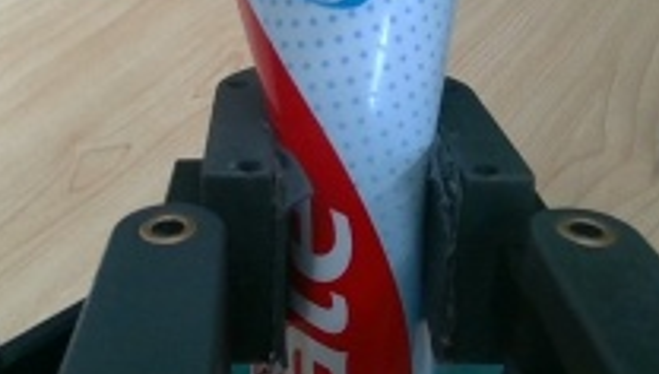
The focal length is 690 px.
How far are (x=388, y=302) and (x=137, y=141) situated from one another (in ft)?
0.718

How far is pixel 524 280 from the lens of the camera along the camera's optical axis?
7.8 cm

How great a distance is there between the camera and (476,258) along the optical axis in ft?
0.274

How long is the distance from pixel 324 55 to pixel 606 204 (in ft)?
0.816

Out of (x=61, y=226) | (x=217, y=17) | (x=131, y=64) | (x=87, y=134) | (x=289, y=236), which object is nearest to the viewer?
(x=289, y=236)

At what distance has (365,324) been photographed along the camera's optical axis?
0.296 ft

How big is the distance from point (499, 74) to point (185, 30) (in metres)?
0.155

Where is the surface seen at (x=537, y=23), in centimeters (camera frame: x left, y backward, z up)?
(-11.0, -36.5, 8.7)

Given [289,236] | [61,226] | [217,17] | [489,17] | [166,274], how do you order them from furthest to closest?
[489,17], [217,17], [61,226], [289,236], [166,274]

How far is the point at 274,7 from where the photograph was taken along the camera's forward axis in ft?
0.260

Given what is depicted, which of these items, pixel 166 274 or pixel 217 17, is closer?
pixel 166 274

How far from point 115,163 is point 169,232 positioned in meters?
0.214

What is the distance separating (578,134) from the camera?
1.052 ft

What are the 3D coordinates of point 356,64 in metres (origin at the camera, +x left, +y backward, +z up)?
(-0.003, -0.081, 0.015)

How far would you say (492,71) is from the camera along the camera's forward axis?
33.9cm

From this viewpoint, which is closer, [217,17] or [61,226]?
[61,226]

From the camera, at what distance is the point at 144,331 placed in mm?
61

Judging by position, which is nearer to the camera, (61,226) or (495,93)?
(61,226)

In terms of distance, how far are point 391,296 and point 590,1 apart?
1.131 ft

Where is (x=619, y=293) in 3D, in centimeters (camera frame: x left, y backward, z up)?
(-2.8, -6.8, -1.0)

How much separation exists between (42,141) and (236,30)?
0.355 feet

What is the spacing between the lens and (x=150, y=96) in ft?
0.990

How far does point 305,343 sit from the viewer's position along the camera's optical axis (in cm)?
9.3
